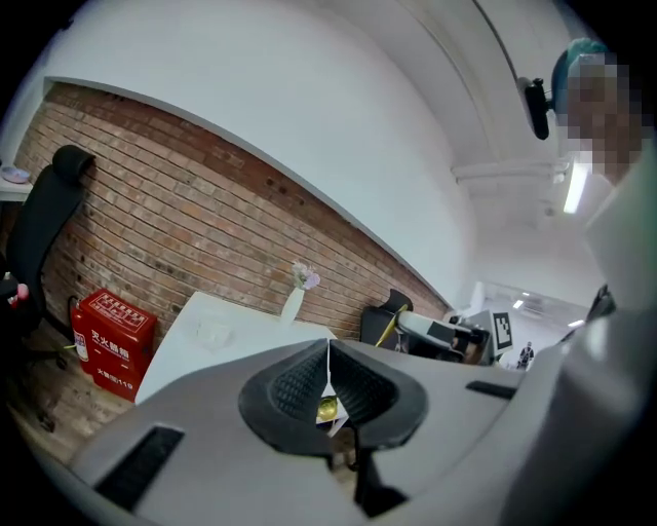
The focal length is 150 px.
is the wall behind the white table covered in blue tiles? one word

No

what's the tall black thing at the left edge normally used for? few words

Sitting on at a desk

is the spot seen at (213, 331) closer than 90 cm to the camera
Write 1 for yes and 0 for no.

1

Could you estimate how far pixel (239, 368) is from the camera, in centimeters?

~6.2 cm

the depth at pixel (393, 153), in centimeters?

~91.3 cm

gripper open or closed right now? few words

Partly open, small gap

